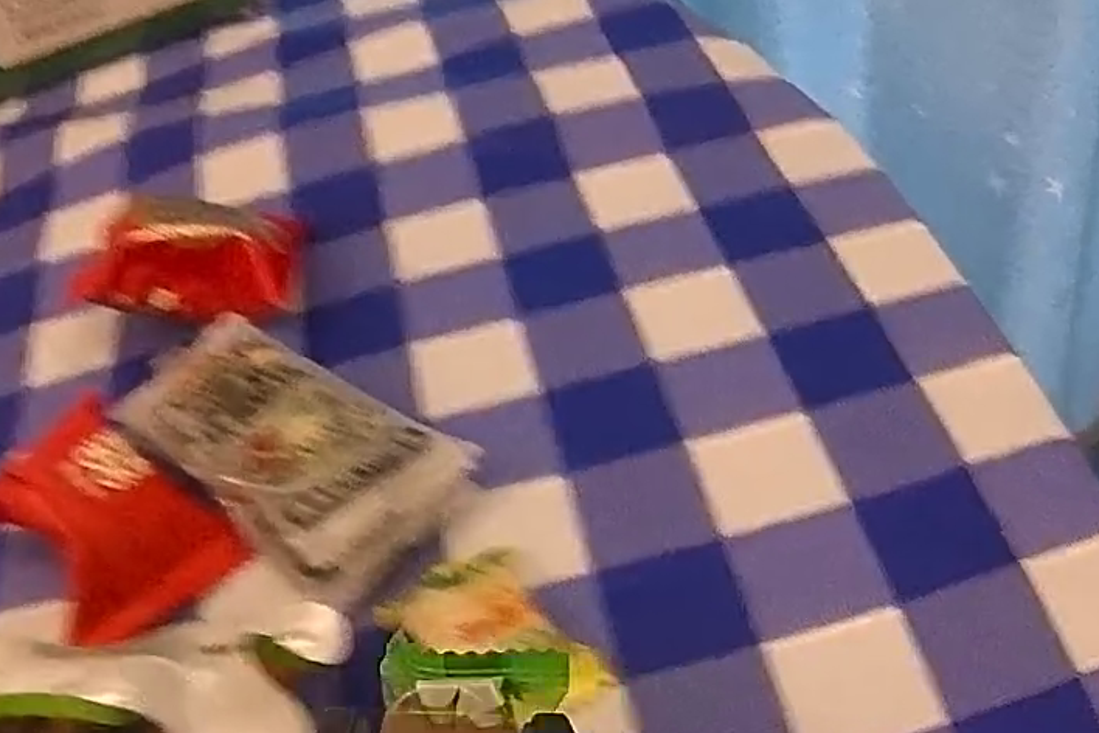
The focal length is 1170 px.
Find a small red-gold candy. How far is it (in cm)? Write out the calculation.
Location: (191, 260)
Edges: (103, 244), (299, 279)
Apparent size = √((299 − 103)² + (279 − 244)²) = 199 px
True size ≈ 5.4 cm
Depth = focal length × true size ÷ apparent size = 1170 × 5.4 ÷ 199 = 31.7 cm
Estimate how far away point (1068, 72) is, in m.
0.702
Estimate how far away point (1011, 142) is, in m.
0.762
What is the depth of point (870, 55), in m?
0.761
